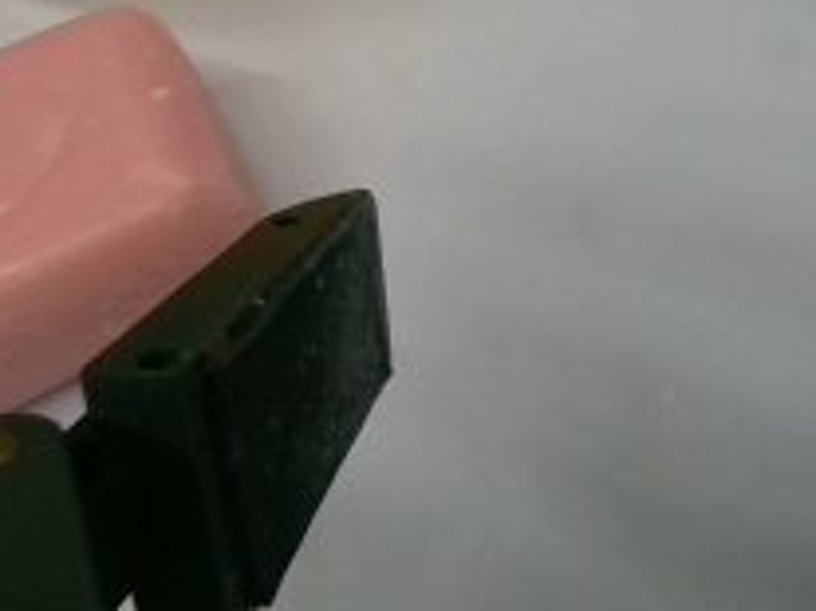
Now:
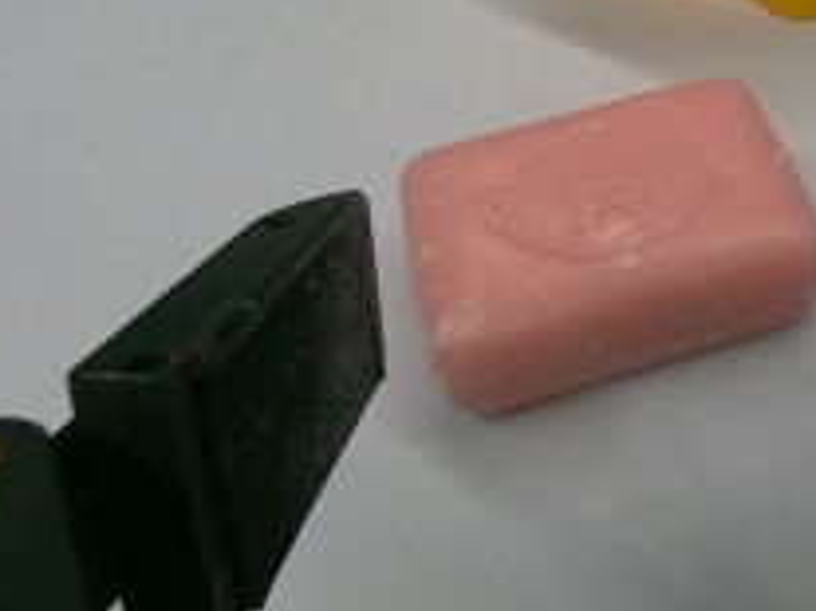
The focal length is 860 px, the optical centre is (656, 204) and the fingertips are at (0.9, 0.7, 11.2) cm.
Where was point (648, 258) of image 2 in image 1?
out of view
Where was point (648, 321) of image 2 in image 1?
out of view
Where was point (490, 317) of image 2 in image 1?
out of view
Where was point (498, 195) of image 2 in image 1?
out of view
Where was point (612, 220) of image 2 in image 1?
out of view
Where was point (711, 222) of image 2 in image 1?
[56, 196]
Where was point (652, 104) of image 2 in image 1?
[6, 60]
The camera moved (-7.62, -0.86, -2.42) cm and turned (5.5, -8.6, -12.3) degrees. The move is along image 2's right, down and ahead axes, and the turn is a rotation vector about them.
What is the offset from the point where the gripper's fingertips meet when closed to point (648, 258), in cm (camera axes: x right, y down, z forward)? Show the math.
Same point in image 1: out of view, so can't triangulate
Depth ≈ 15.4 cm
Right of the camera = (x - centre x) * depth / focal length = (648 - 656) * 15.4 / 860 = -0.1 cm
Down from the camera = (y - centre y) * depth / focal length = (258 - 204) * 15.4 / 860 = 1.0 cm
From the fingertips = (right, down, depth) - fingertips = (-0.1, 1.0, 15.4) - (0.9, 0.7, 11.2) = (-1.0, 0.3, 4.2) cm
If I closed now, would that point be between the fingertips? no
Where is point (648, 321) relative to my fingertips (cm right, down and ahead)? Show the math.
Same point in image 1: out of view, so can't triangulate
Depth ≈ 15.3 cm
Right of the camera = (x - centre x) * depth / focal length = (648 - 656) * 15.3 / 860 = -0.1 cm
Down from the camera = (y - centre y) * depth / focal length = (321 - 204) * 15.3 / 860 = 2.1 cm
From the fingertips = (right, down, depth) - fingertips = (-0.1, 2.1, 15.3) - (0.9, 0.7, 11.2) = (-1.0, 1.4, 4.1) cm
If I closed now, would that point be between the fingertips? no
